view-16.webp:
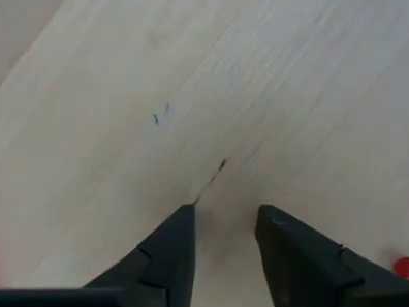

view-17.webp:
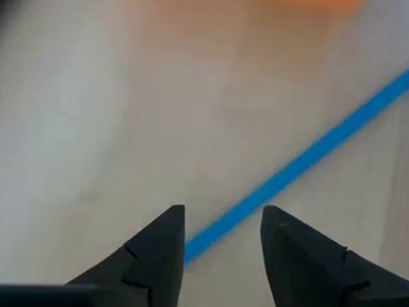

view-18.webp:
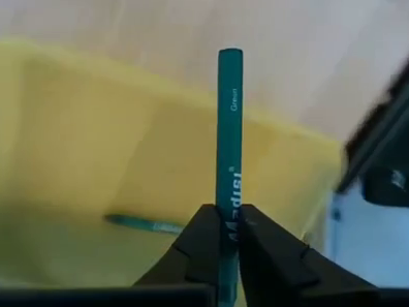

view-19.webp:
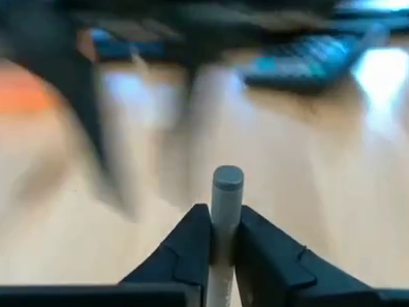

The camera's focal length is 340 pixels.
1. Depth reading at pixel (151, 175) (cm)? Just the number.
32.4
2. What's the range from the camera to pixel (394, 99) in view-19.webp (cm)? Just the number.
37.5
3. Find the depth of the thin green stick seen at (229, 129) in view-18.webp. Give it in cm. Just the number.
9.8
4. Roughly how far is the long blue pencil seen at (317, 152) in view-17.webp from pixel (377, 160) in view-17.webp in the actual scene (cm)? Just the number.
2.9
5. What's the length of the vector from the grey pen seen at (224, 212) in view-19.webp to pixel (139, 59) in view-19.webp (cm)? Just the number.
53.6
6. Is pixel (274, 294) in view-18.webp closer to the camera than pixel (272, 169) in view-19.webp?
yes
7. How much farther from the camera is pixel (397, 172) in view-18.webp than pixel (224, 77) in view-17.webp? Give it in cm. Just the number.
9.3
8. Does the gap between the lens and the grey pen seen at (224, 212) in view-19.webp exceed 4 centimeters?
yes
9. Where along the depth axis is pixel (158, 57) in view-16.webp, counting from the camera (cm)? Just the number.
9.0
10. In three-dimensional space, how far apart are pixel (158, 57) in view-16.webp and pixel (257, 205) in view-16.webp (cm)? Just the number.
4.9
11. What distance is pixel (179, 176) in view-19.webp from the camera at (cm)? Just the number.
31.7
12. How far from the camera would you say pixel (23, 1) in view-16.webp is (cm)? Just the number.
9.0
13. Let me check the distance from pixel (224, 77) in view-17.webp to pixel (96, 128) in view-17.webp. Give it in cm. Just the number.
7.5
